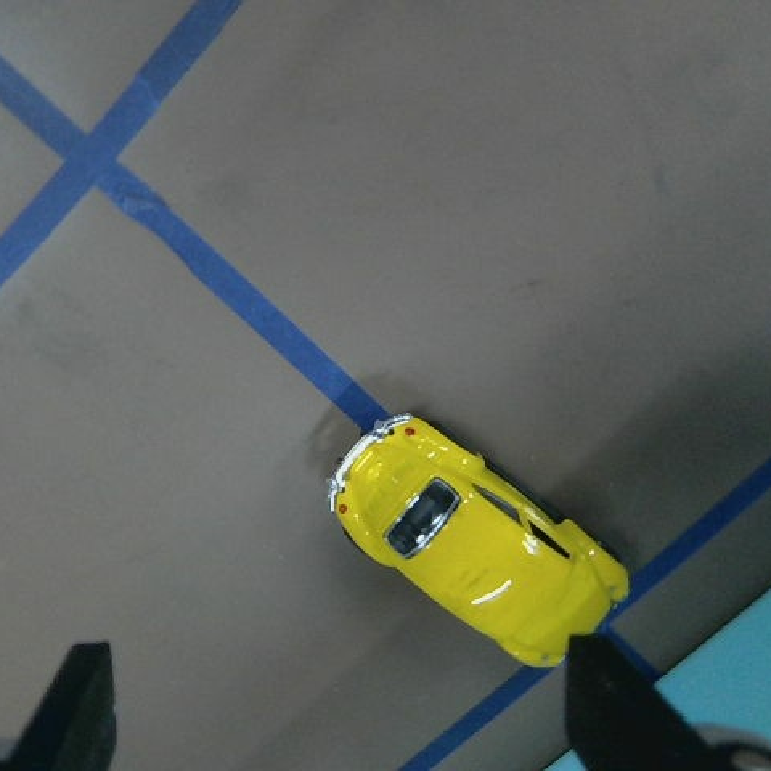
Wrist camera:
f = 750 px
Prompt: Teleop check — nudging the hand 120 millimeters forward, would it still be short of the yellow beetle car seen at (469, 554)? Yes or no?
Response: No

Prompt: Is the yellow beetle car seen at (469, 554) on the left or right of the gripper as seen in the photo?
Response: Pretty sure it's right.

